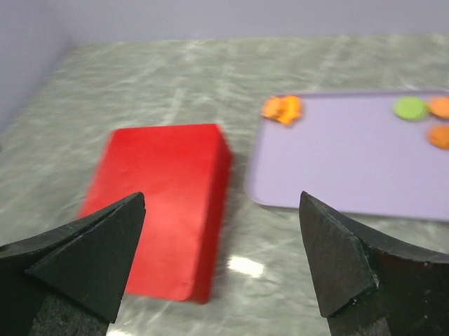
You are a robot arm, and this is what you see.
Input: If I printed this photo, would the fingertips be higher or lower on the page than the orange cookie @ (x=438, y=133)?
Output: Lower
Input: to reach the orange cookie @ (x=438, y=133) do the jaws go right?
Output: Yes
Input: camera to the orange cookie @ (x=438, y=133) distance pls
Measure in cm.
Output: Roughly 39.1 centimeters
